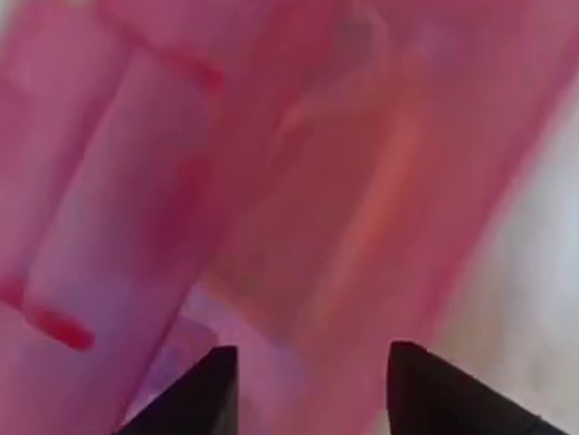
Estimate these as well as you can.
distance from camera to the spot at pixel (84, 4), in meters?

0.26 meters

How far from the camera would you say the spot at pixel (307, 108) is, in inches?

10 inches

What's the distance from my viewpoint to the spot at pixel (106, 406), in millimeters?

251 millimeters

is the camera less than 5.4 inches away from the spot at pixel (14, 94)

Nope

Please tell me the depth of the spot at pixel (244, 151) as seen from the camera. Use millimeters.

248 millimeters

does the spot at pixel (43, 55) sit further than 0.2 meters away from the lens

Yep

